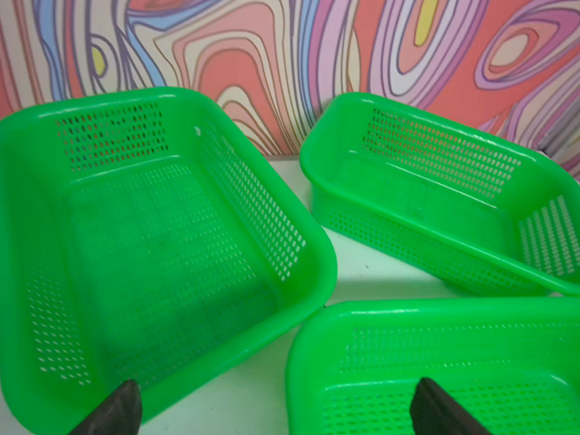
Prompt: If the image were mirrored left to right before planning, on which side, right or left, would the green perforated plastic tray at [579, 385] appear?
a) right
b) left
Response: b

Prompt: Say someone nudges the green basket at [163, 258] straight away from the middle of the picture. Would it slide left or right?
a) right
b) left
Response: b

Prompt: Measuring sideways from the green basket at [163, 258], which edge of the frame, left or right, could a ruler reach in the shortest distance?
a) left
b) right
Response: a

